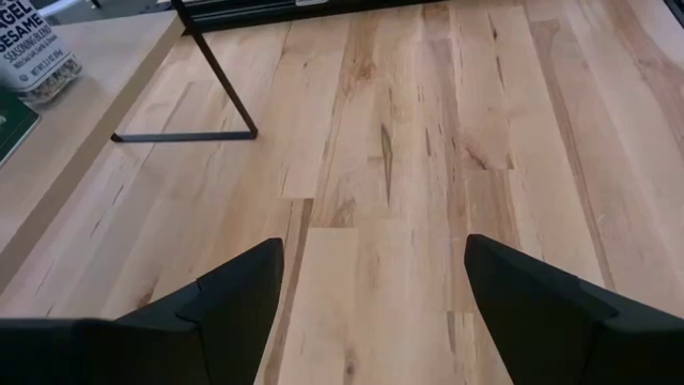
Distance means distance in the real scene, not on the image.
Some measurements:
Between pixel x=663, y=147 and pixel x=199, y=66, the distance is fifty-four centimetres.
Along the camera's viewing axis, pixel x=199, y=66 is fifty centimetres out.
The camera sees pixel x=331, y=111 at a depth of thirty-nine centimetres.
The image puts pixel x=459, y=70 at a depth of thirty-nine centimetres.
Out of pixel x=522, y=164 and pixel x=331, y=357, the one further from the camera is pixel x=522, y=164.
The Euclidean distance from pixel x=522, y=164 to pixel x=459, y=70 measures fourteen centimetres.
